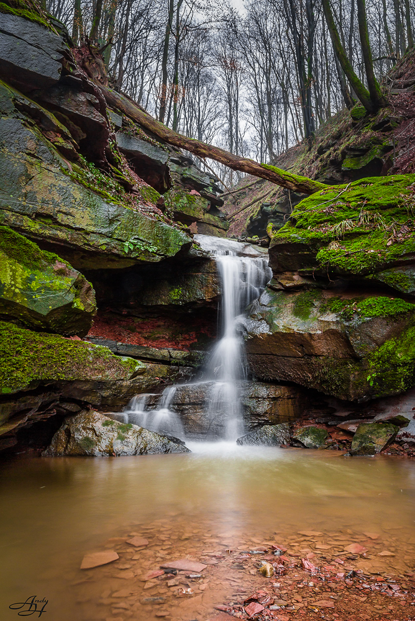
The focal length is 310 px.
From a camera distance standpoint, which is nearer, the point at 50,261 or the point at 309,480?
the point at 309,480

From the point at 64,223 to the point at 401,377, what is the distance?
6603 millimetres

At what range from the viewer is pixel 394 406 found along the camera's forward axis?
5.46 m

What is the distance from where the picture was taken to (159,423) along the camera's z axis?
19.9 ft

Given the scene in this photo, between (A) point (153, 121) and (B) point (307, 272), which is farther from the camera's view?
(A) point (153, 121)

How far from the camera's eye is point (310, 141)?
55.6 ft

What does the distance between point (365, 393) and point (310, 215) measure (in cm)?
387

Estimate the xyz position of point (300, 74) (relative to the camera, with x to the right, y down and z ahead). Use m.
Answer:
(4.30, -10.95, 14.56)

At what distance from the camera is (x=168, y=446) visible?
17.4 feet

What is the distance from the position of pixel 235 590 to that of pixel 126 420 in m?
4.49

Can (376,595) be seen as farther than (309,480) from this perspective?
No

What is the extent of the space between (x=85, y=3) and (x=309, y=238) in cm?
1658

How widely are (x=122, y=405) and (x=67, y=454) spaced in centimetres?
128

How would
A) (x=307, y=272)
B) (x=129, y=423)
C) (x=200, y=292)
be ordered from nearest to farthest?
(x=129, y=423), (x=307, y=272), (x=200, y=292)

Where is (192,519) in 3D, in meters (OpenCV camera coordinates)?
(-0.12, 1.68, 2.53)

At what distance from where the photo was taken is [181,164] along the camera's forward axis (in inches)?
603

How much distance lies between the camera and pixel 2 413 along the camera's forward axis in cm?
386

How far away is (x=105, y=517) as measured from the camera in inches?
100

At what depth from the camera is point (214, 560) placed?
1873mm

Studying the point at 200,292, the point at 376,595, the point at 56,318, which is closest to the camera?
the point at 376,595

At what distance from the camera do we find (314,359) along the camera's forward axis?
6.01 meters

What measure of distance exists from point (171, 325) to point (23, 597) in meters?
7.99

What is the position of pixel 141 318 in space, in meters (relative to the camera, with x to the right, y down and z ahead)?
(-1.95, 0.23, 9.24)
